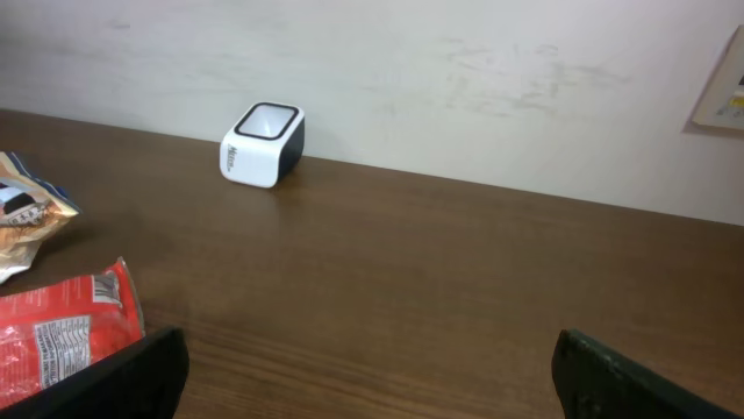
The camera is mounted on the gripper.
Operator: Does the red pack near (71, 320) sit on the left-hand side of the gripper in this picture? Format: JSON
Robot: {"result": true}
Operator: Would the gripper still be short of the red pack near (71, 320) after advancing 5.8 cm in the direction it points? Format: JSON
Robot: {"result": true}
